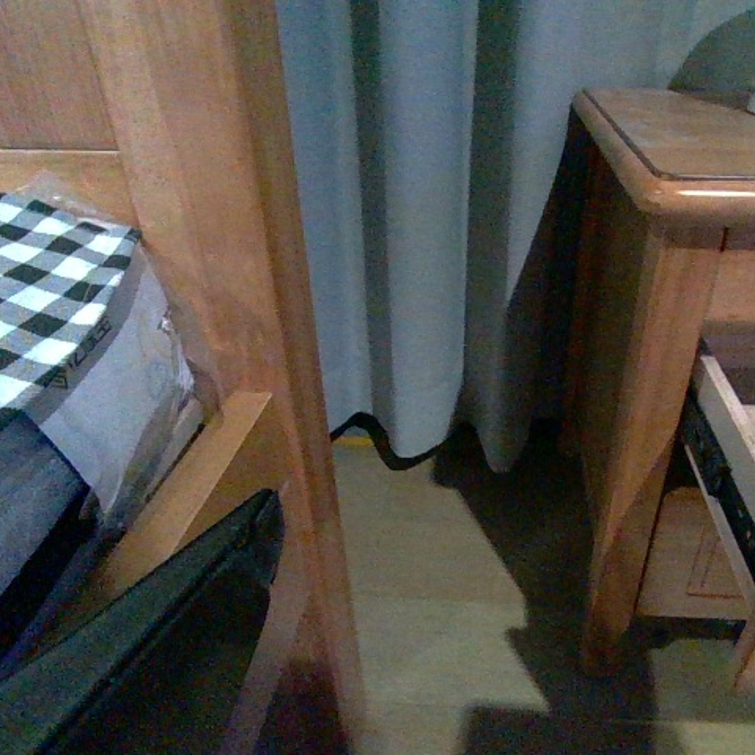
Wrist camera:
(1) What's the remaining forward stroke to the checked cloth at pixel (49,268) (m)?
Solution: 0.168 meters.
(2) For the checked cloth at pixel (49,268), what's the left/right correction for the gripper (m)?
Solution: 0.182 meters left.
